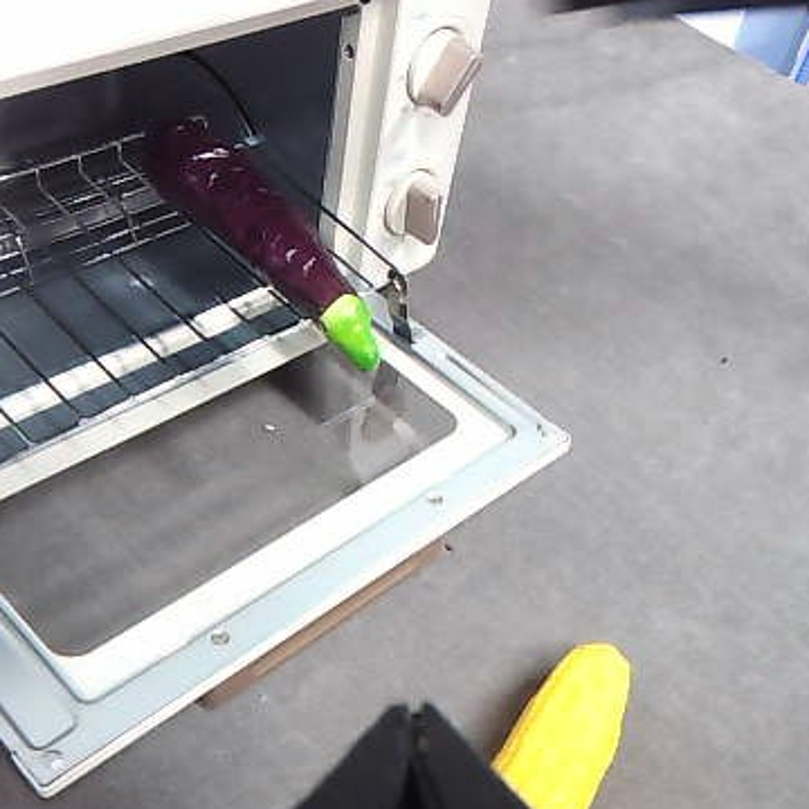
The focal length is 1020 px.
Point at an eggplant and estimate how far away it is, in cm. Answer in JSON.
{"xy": [205, 178], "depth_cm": 48.9}
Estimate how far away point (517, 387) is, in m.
0.591
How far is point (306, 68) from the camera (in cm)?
49.3
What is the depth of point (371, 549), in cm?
43.9
